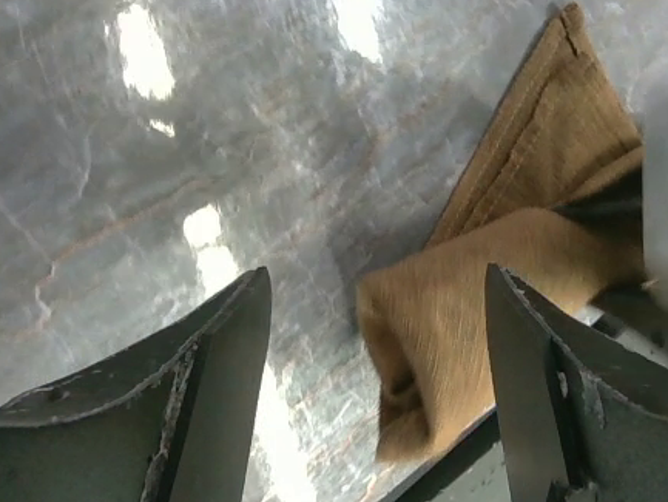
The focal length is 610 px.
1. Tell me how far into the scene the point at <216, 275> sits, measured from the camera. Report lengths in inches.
7.2 inches
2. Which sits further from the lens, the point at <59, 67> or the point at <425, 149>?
the point at <425, 149>
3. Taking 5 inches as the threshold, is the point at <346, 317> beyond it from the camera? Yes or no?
yes
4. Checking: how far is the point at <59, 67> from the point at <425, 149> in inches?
4.7 inches
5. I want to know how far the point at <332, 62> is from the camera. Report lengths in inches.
7.1 inches
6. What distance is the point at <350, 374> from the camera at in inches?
9.0 inches
